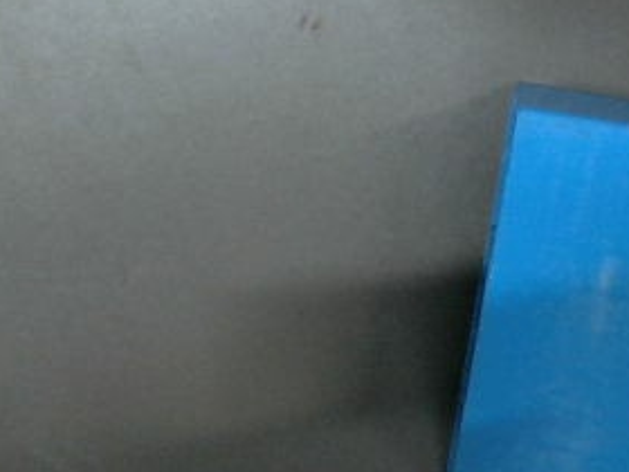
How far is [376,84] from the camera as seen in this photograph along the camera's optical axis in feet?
0.71

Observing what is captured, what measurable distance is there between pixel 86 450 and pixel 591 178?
135 mm

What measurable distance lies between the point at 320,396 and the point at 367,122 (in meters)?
0.06

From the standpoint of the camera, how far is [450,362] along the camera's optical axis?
231 mm

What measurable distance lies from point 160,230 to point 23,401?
2.06 inches

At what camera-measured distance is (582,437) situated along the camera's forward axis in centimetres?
19.9

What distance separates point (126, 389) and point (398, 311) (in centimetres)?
6.4

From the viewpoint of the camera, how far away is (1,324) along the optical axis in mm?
246

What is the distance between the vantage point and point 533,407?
199 millimetres

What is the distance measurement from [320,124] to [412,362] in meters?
0.06

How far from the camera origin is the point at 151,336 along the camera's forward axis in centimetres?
24.1

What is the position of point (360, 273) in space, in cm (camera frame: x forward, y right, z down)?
(22.8, 1.0, 0.8)

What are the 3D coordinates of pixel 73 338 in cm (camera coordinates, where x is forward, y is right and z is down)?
(24.4, -5.3, 2.2)

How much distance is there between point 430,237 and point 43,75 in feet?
0.29

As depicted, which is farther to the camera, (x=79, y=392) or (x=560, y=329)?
(x=79, y=392)

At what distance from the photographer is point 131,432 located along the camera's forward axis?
0.25m

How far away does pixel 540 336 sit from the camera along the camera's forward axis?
19.4 cm

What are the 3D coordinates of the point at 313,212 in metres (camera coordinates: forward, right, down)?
(0.226, 0.000, -0.005)

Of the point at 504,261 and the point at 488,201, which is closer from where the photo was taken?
the point at 504,261

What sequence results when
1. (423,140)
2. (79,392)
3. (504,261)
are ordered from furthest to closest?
(79,392)
(423,140)
(504,261)

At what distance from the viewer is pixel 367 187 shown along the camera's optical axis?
223 millimetres

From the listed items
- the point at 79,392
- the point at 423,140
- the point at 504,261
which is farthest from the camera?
the point at 79,392

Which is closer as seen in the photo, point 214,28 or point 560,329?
point 560,329
